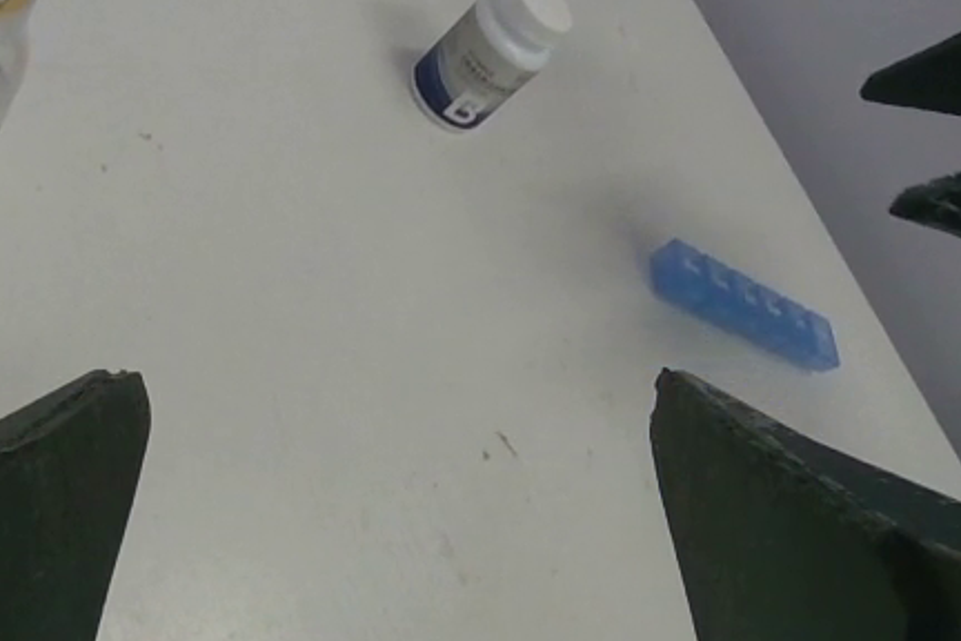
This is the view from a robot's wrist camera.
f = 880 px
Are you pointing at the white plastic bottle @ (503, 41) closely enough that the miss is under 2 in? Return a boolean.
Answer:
False
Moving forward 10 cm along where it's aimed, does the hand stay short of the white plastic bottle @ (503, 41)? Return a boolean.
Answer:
True
